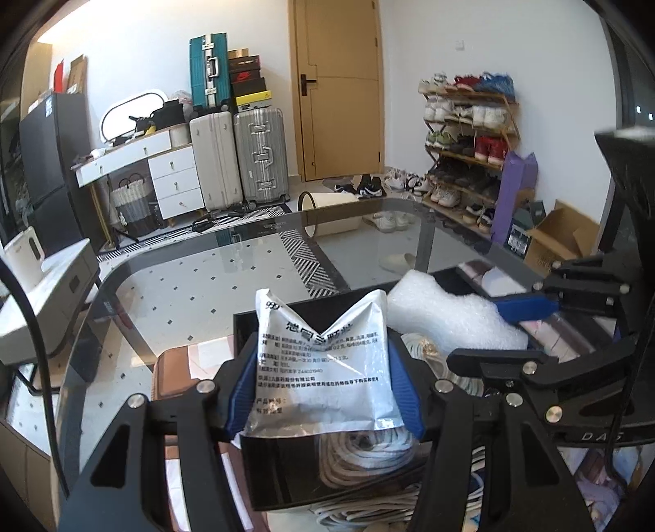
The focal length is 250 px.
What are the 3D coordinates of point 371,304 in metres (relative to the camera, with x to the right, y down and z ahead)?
(0.021, 0.015, 0.117)

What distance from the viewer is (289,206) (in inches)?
70.66

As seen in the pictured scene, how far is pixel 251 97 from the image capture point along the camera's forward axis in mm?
1423

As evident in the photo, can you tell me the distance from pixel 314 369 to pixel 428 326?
0.230ft

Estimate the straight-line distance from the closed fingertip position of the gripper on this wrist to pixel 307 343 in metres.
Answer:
0.023

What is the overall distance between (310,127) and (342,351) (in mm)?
2374

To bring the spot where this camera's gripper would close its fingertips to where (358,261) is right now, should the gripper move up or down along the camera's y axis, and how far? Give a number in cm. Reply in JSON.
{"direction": "up", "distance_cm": 5.1}

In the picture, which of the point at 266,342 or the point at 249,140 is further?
the point at 249,140

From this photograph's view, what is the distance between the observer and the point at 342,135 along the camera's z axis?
218.7 centimetres

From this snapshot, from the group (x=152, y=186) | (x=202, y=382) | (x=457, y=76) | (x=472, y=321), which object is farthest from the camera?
(x=152, y=186)

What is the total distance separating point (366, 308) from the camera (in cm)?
11.5

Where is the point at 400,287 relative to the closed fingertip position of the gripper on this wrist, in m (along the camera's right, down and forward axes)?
(0.045, -0.025, 0.016)

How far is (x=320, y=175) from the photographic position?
235.2cm

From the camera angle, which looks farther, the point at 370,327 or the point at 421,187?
the point at 421,187

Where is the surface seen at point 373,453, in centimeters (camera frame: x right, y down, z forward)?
(2.3, 8.9, 9.9)

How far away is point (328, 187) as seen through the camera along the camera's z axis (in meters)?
2.129

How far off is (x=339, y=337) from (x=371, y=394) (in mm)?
32

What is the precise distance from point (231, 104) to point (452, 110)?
150.1cm

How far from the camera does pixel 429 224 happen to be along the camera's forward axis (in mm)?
458

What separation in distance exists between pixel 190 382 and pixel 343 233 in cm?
34.8

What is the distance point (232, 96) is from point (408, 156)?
163.9 cm

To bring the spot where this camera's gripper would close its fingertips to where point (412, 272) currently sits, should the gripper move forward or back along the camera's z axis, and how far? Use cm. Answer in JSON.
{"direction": "forward", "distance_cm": 2.5}

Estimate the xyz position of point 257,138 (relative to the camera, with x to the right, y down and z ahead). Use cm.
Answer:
(-47.3, -92.1, 150.6)

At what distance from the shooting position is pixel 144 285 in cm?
33.0

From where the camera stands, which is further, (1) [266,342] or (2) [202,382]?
(1) [266,342]

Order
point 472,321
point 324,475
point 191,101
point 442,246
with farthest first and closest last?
1. point 191,101
2. point 442,246
3. point 472,321
4. point 324,475

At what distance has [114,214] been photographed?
1.535m
